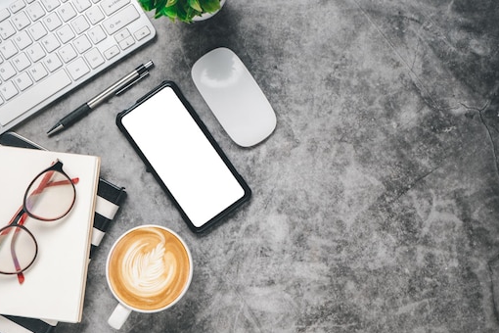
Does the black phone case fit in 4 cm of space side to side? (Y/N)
N.

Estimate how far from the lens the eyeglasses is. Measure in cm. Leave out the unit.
88.1

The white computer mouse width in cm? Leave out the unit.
5.8

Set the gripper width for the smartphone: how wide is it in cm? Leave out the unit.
7.4

